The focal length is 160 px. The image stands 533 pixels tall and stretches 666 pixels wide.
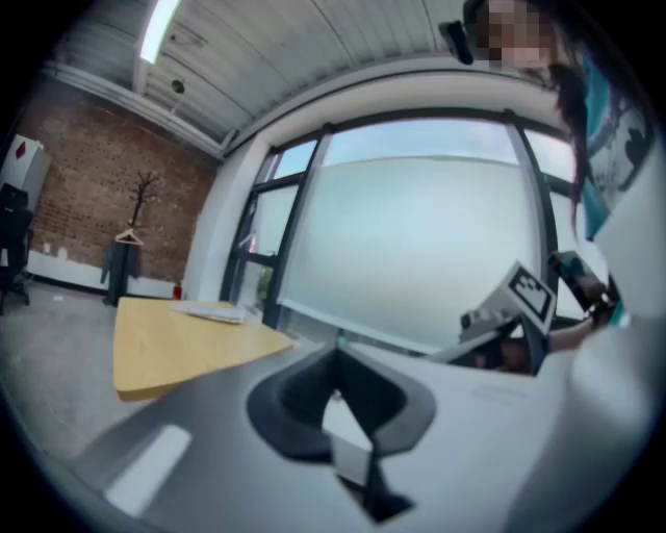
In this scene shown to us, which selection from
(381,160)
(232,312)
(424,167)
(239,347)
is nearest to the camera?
(239,347)

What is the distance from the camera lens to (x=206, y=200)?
6.845ft

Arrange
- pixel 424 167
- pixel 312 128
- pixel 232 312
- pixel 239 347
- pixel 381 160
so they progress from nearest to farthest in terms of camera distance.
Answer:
pixel 239 347 → pixel 232 312 → pixel 424 167 → pixel 381 160 → pixel 312 128

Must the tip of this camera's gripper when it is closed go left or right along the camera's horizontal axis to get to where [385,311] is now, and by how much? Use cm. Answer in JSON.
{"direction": "right", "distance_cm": 29.0}

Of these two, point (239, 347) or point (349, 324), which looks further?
point (349, 324)

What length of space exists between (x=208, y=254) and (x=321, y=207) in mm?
1338

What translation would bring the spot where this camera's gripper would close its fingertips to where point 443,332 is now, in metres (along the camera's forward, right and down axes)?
(0.595, 0.577, 0.299)

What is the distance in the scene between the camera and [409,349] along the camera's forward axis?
77.2cm

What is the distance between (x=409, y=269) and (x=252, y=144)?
91.45 inches

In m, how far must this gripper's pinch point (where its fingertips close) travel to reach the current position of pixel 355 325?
0.901

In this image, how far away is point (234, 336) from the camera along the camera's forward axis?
1.729 ft

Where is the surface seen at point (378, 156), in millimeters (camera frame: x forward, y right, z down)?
(1088, 352, -895)

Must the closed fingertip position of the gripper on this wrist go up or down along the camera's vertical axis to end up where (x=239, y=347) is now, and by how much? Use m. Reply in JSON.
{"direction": "down", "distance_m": 0.231}

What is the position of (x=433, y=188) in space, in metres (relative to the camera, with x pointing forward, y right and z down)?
(0.853, 0.638, -0.507)

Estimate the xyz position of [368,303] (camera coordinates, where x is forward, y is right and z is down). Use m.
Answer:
(0.932, 0.210, 0.223)

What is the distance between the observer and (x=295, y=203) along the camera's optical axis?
4.119 ft

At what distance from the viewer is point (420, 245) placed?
0.843 metres

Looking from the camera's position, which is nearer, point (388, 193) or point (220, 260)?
point (388, 193)

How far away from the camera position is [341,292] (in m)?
1.033

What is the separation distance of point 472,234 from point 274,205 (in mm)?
1853

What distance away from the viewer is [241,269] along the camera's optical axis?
5.947 feet

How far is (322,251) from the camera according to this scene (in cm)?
117.1

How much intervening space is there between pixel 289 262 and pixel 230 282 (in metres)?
1.030

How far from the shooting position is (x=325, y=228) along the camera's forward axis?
1.195 meters

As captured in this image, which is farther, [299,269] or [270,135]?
[270,135]

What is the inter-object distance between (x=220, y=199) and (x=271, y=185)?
28.96 inches

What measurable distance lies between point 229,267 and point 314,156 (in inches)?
60.58
